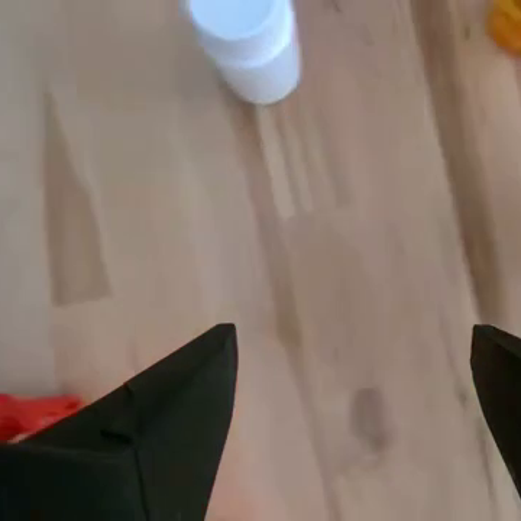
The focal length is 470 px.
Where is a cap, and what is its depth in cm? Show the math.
Pixel: (242, 26)
Edge pixels: (197, 31), (290, 31)
Size in pixels = 290 − 197 = 93 px
Actual size ≈ 3.7 cm
Distance = focal length × actual size ÷ size in pixels = 470 × 3.7 ÷ 93 = 18.7 cm
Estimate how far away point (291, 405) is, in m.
0.242
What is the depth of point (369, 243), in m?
0.240
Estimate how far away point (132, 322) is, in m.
0.245
